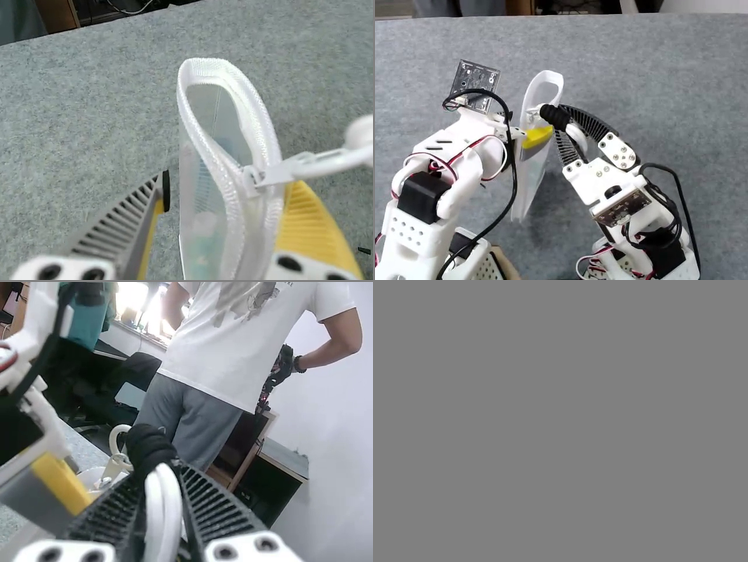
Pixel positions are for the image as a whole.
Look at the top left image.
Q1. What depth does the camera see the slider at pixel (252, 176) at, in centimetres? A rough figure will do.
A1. 11 centimetres

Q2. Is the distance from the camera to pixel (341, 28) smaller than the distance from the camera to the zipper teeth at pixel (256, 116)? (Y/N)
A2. N

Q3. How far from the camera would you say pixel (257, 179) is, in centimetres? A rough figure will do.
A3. 11 centimetres

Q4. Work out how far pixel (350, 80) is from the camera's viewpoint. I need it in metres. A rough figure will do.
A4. 0.45 metres

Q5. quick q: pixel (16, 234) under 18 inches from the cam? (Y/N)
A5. Y

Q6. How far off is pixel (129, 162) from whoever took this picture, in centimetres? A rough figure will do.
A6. 34 centimetres

